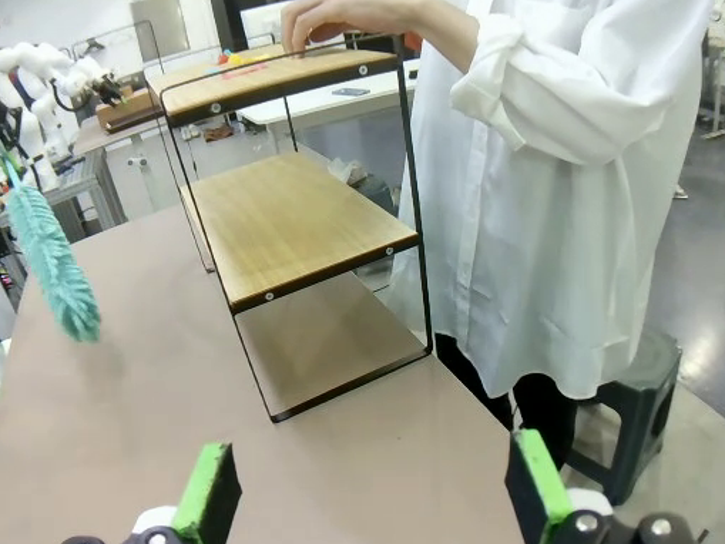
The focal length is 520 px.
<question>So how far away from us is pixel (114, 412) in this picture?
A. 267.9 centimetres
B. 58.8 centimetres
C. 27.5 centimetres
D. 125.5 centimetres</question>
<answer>B</answer>
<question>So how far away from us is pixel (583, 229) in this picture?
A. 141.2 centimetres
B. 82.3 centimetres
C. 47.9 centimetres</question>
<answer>C</answer>
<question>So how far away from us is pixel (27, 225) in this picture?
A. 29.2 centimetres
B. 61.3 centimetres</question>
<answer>B</answer>
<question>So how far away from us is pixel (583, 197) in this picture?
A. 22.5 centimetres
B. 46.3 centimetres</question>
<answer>B</answer>
